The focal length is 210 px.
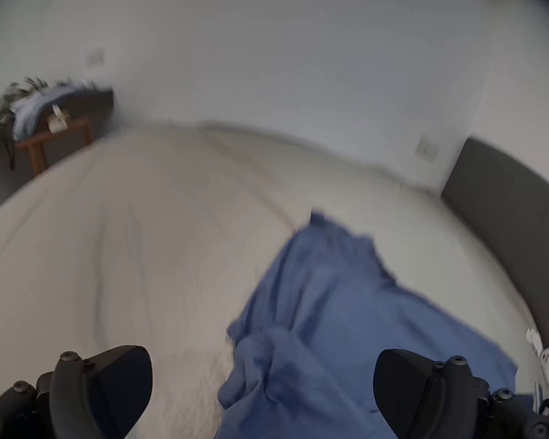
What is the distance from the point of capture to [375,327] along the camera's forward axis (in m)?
0.275

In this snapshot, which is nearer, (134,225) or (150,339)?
(150,339)

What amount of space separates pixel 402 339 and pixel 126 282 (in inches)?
17.24

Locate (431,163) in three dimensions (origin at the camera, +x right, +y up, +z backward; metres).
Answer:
(1.036, 0.403, -1.132)

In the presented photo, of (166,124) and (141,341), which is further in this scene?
(166,124)

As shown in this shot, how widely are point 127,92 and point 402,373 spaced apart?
5.258 feet

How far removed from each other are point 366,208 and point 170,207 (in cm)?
55.8

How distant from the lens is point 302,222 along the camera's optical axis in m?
0.474

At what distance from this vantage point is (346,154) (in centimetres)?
118.7

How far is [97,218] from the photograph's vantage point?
339 mm

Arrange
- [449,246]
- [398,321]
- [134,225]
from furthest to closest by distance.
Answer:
[449,246], [134,225], [398,321]

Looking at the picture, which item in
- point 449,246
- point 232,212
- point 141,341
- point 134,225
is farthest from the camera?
point 449,246

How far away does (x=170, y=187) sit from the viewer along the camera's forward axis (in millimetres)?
484

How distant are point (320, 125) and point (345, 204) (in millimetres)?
690

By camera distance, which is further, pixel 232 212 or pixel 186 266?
pixel 232 212

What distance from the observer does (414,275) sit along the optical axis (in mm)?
414

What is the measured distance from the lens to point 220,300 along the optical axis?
0.883ft

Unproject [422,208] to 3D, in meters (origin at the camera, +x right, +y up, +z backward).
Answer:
(0.697, 0.073, -0.849)

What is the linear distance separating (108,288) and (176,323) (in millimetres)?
122

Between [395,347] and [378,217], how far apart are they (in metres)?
0.435

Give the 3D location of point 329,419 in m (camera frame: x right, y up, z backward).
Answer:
(0.065, -0.216, -0.156)

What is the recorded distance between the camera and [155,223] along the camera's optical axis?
0.366 meters

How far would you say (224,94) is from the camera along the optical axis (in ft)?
3.391
